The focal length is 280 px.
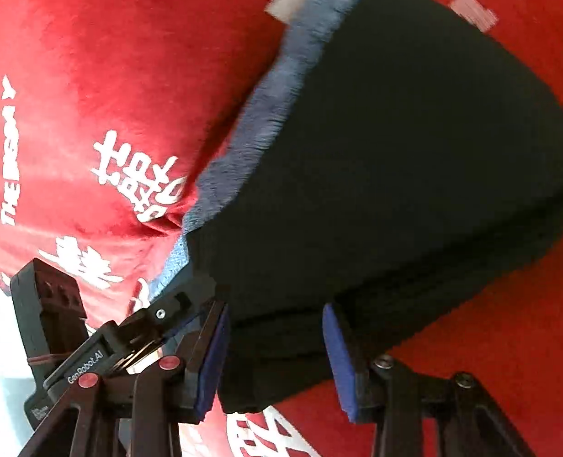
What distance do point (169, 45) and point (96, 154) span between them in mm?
186

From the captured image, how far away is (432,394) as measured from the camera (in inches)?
2.58

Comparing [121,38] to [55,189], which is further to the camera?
[55,189]

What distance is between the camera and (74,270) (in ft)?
1.68

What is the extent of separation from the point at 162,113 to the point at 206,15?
0.355 feet

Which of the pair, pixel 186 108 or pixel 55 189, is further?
pixel 55 189

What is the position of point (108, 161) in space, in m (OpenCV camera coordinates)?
(-0.221, -0.088, 0.305)

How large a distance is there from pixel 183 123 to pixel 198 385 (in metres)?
0.24

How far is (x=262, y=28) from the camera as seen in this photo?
18.2cm

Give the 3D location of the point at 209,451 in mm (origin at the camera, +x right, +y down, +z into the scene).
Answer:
(-136, 416, 391)

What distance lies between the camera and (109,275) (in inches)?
20.78

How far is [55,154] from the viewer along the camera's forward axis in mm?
292

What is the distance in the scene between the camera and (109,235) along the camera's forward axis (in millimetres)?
419

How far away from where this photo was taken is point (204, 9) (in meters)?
0.17

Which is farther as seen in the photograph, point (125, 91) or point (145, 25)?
point (125, 91)

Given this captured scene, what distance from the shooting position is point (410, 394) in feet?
0.21

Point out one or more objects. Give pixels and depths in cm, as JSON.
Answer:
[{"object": "red blanket", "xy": [77, 63], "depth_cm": 18.6}]

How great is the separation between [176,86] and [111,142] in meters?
0.12
